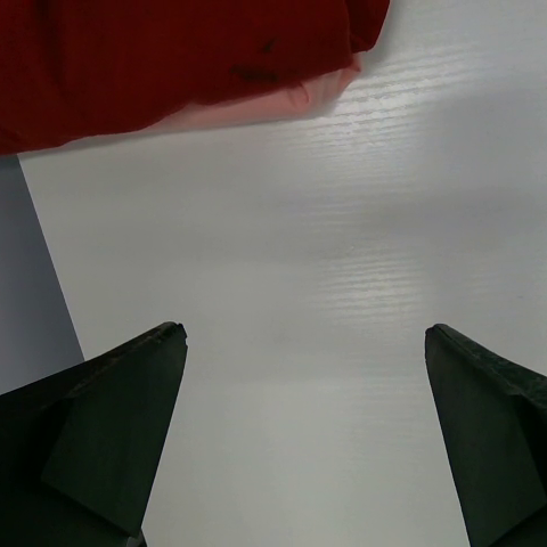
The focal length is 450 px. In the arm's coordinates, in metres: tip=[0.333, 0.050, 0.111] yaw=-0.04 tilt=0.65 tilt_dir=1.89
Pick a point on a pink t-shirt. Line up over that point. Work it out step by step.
Pink t-shirt: at (283, 101)
Where the gripper would land: (355, 260)
Offset right in the picture: about -0.027 m
Offset up in the picture: about 0.078 m
Picture right, in the arm's axes = (cos(yaw), sin(yaw)) = (cos(-0.04), sin(-0.04)) = (0.999, -0.040)
Picture up, in the arm's axes = (-sin(yaw), cos(yaw)) = (0.040, 0.999)
Move = offset right * picture right + offset up * picture up = -0.027 * (0.999, -0.040) + 0.078 * (0.040, 0.999) = (-0.024, 0.079) m
New position = tip + move = (0.333, 0.050) + (-0.024, 0.079) = (0.309, 0.129) m
Length of the move = sqrt((-0.024)^2 + 0.079^2) = 0.083 m
Lined up to begin with (within 0.02 m)? 0.083 >= 0.02, so no
